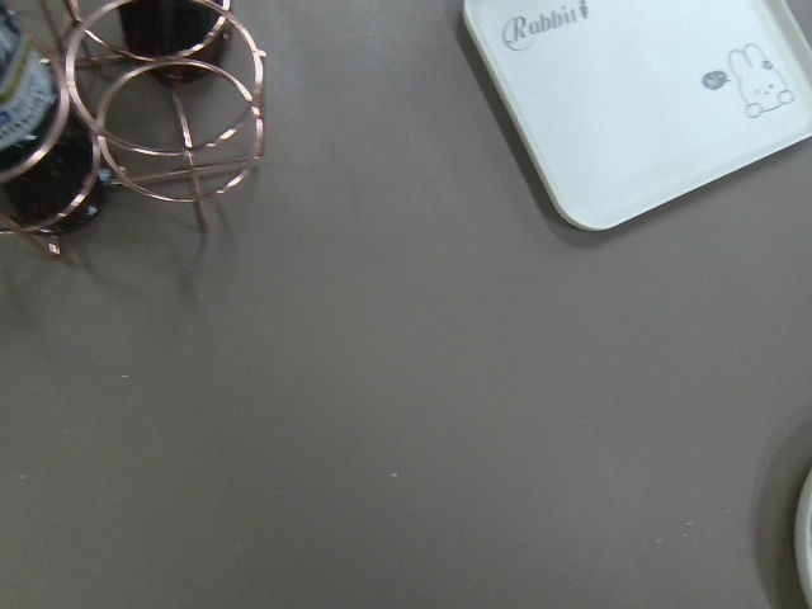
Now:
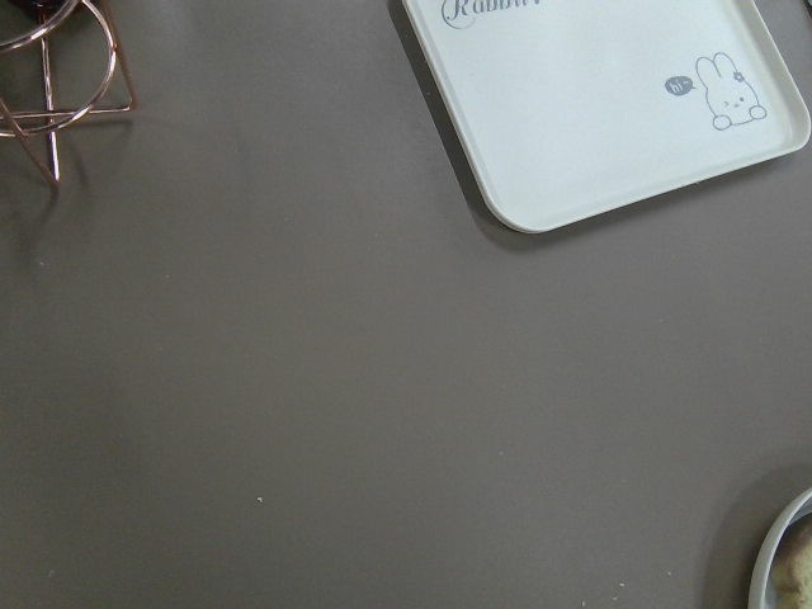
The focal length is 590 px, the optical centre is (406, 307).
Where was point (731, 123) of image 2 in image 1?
[762, 110]
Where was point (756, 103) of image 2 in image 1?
[784, 88]
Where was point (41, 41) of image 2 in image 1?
[173, 103]
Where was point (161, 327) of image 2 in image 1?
[304, 342]
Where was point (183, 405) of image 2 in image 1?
[329, 404]
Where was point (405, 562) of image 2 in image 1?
[515, 517]
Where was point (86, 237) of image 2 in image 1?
[235, 272]
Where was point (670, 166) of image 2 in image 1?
[711, 158]
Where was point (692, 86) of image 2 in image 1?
[726, 79]
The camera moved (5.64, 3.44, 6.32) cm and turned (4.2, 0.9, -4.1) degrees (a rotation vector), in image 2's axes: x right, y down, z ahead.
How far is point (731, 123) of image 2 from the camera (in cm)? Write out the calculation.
Same point in image 1: (762, 110)
Lens distortion: small
Without the rotation = (762, 110) rotated by (-4.2, -0.9, 4.1) degrees = (754, 183)
Shift in y = 183 - 123 = 60 px
Pixels from centre = 183 - 307 = -124 px
Depth = (focal length × move down - pixels from centre × move ahead) / shift = (590 × 3.44 - (-124) × 6.32) / 60 = (2029.6 - (-783.68)) / 60 = 2813.28 / 60 = 46.9 cm
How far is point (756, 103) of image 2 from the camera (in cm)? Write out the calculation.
Same point in image 1: (784, 88)
Lens distortion: small
Without the rotation = (784, 88) rotated by (-4.2, -0.9, 4.1) degrees = (776, 164)
Shift in y = 164 - 103 = 61 px
Pixels from centre = 164 - 307 = -143 px
Depth = (focal length × move down - pixels from centre × move ahead) / shift = (590 × 3.44 - (-143) × 6.32) / 61 = (2029.6 - (-903.76)) / 61 = 2933.36 / 61 = 48.1 cm
